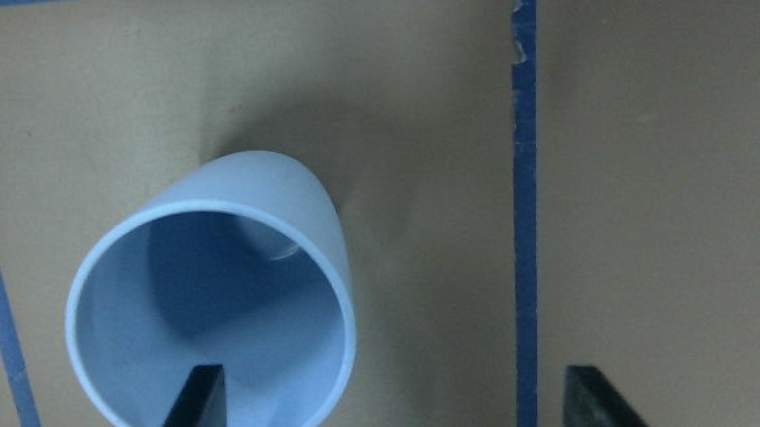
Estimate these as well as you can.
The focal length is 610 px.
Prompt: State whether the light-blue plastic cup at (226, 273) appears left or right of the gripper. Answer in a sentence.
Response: Aligning the TCP with the light-blue plastic cup at (226, 273) requires a shift to the left.

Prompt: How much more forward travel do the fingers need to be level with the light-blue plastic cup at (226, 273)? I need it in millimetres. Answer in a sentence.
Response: The approach depth from the fingertips to the light-blue plastic cup at (226, 273) is about 94 millimetres.

